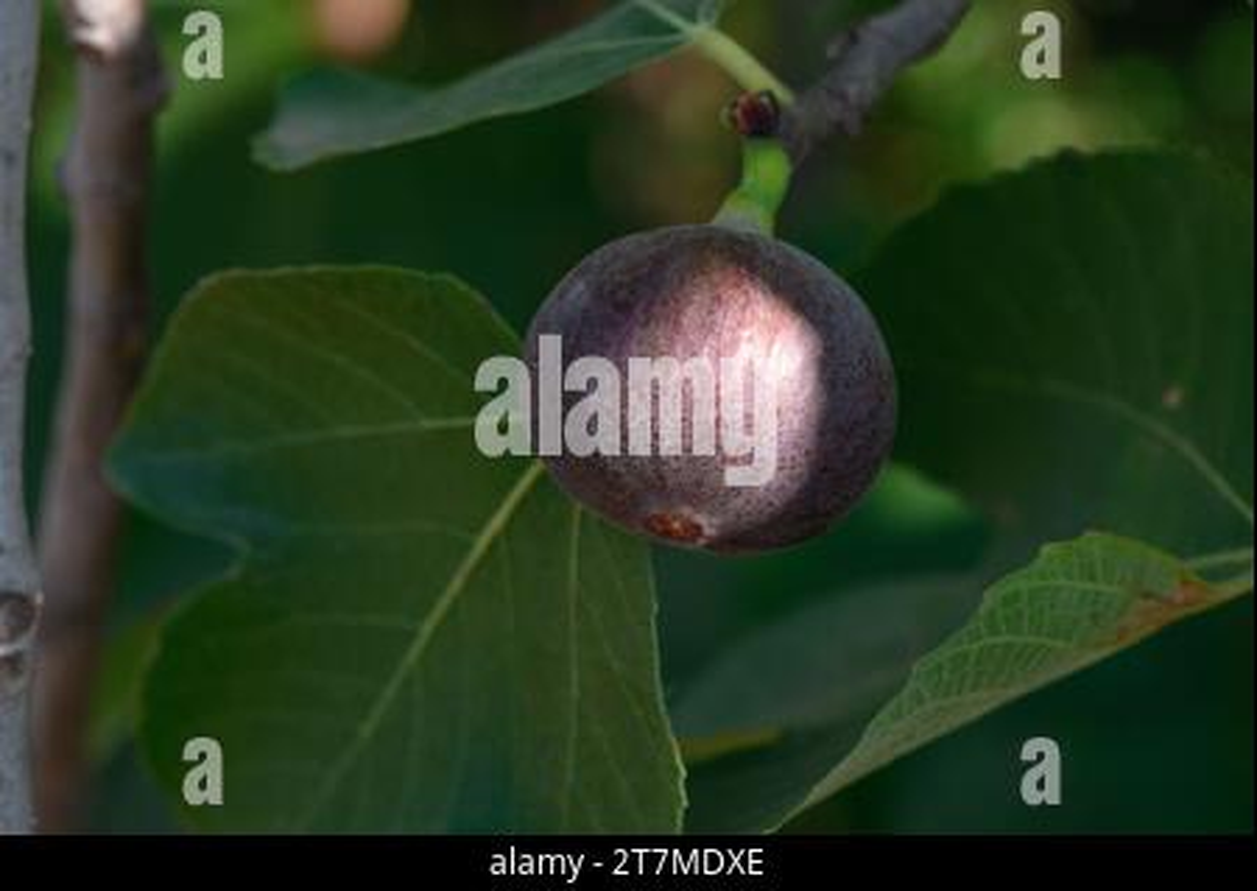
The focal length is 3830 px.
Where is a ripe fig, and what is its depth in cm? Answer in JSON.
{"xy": [716, 328], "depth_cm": 47.2}
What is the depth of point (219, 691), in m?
0.592
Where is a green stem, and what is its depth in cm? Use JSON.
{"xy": [758, 188], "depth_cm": 51.0}
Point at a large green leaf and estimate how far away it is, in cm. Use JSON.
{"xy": [386, 579], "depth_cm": 57.4}
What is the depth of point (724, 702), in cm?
64.0
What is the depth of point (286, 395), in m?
0.585
